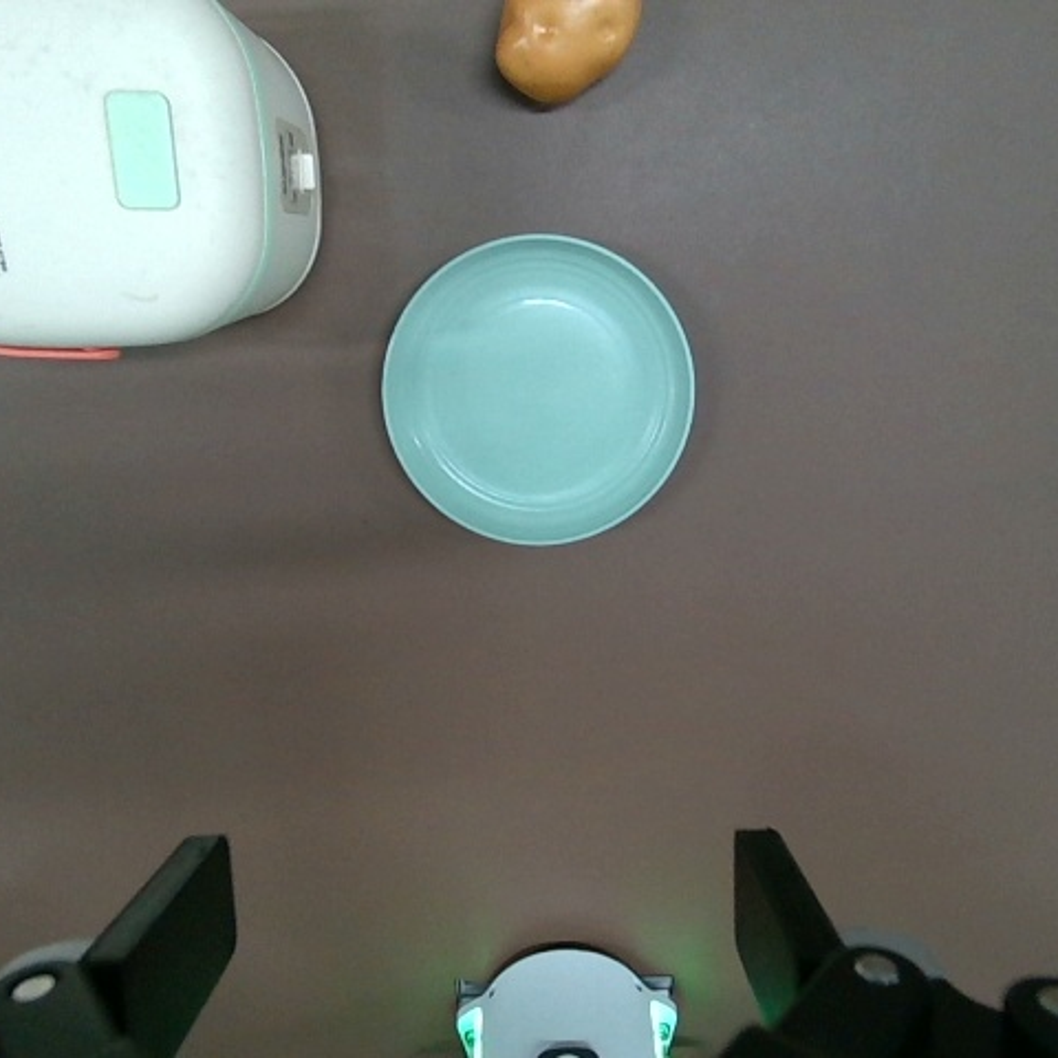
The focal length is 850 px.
Q: Suppose the button at pixel <146, 150> and the pale green plate at pixel <536, 391> traded containers that were each made to measure. Which would end up not fitting, the pale green plate at pixel <536, 391> or the button at pixel <146, 150>?
A: the pale green plate
Q: Shooting from very close at one fixed distance, which of the button at pixel <146, 150> or the pale green plate at pixel <536, 391> would need more photos stitched together to cover all of it?
A: the pale green plate
Q: With col = 1 - int(2 * x / width), which index would the rice cooker get, column 1 or column 0?
A: column 1
Q: To keep the rice cooker in view, which half of the photo should you cover, the left or right?
A: right
Q: Would the button at pixel <146, 150> have to move rightward in the picture to reach its centre?
A: yes
